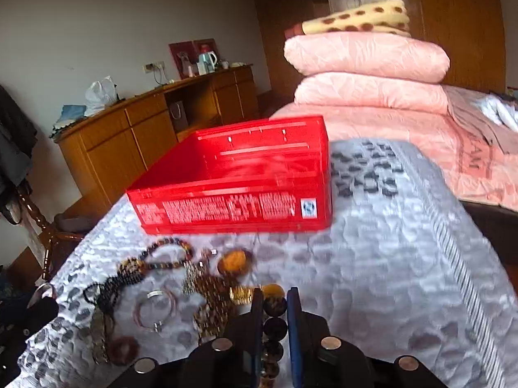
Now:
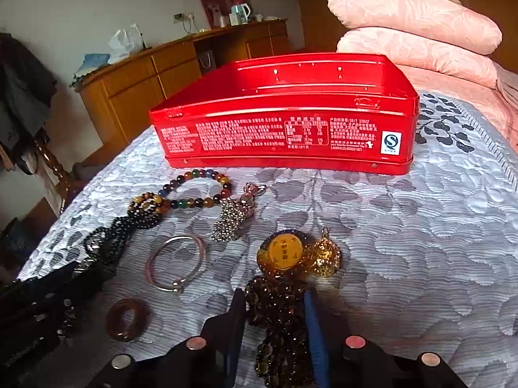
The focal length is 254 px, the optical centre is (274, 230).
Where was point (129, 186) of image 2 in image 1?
[114, 249]
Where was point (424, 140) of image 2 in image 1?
[351, 194]
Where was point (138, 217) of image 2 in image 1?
[125, 276]
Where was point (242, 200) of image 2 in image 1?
[200, 263]
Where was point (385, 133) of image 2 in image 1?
[303, 202]
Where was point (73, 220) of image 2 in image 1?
[70, 277]
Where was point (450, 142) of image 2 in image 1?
[376, 190]
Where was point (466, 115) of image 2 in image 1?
[400, 157]
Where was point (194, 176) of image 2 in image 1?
[164, 244]
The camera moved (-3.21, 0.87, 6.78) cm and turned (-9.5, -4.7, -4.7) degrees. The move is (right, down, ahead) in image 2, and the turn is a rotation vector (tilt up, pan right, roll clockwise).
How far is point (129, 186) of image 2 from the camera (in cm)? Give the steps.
In image 1: (114, 249)
Lens distortion: too large to triangulate
Estimated depth: about 25.4 cm
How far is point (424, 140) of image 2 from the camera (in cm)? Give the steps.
In image 1: (351, 194)
Lens distortion: too large to triangulate
Estimated depth: about 22.7 cm
